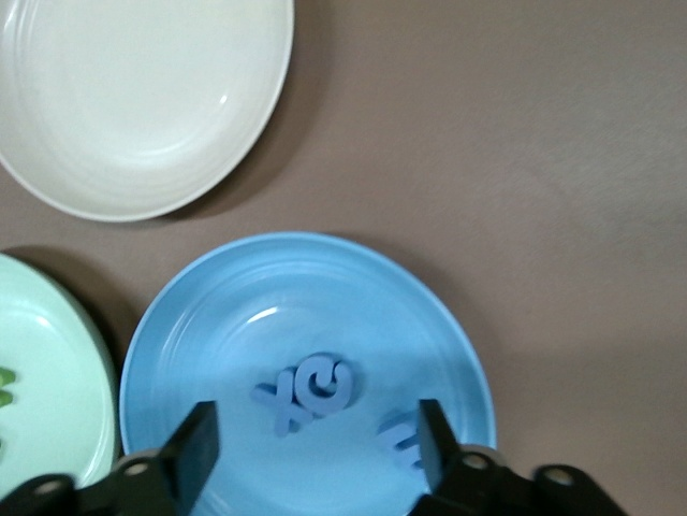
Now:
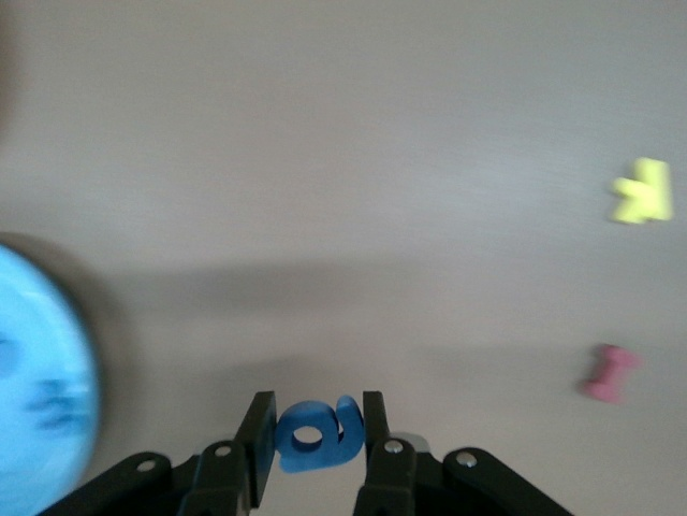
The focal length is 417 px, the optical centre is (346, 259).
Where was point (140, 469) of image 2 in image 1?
on the gripper
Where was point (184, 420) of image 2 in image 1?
[626, 454]
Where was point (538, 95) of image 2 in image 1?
out of view
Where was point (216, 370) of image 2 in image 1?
[670, 390]
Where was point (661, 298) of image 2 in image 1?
out of view
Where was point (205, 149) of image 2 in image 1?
[647, 119]
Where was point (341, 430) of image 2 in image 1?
moved
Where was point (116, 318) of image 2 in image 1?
[531, 333]
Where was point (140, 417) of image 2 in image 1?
[564, 452]
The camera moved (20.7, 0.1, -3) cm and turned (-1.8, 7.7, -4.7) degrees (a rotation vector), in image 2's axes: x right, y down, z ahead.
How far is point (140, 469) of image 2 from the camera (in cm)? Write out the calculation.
Match in image 1: it moves with the camera, so can't triangulate
Depth ~ 10.5 cm
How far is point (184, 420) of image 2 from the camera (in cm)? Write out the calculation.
Match in image 1: (626, 454)
Lens distortion: small
Without the rotation = (626, 454) rotated by (1.8, -7.7, 4.7) degrees = (533, 443)
Disparity in x = 533 - 184 = 349 px
Pixels from centre = 533 - 346 = 187 px
Depth = (focal length * move right - pixels from centre * move ahead) / disparity = (417 * 20.7 - 187 * (-3)) / 349 = (8631.9 - (-561)) / 349 = 9192.9 / 349 = 26.3 cm
